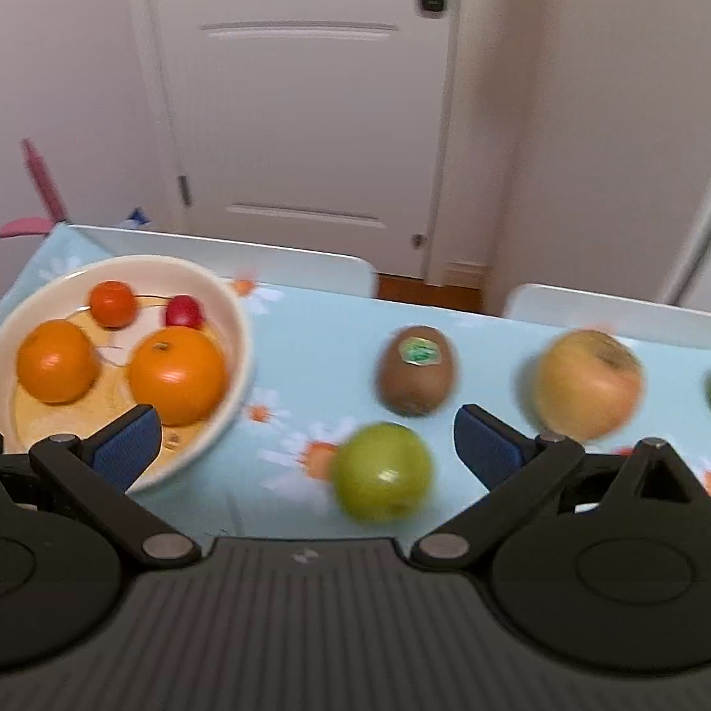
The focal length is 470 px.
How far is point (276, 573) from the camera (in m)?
0.051
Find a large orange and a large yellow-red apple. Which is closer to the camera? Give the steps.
Large orange: pixel (176, 372), depth ≈ 25.6 cm
Large yellow-red apple: pixel (586, 389), depth ≈ 23.1 cm
Comparison: 23.1 < 25.6
Closer to the camera: large yellow-red apple
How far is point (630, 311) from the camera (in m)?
0.303
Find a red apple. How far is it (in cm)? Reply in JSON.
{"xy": [183, 310], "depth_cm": 32.2}
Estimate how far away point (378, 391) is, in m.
0.304
